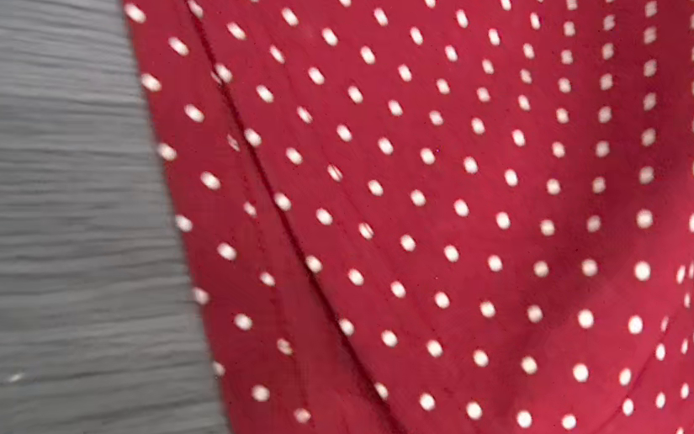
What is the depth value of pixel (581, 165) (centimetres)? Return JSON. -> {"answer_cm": 16.8}
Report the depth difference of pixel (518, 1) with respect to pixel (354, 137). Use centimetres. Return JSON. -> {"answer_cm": 2.7}
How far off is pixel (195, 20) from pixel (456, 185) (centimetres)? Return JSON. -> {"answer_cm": 8.1}
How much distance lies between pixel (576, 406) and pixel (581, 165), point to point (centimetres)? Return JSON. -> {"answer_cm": 6.6}
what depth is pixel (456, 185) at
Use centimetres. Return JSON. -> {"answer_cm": 16.1}
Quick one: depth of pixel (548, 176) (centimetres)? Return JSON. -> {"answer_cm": 16.8}
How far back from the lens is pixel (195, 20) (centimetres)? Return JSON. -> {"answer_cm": 15.0}
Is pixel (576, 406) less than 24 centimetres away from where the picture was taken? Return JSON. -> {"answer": true}
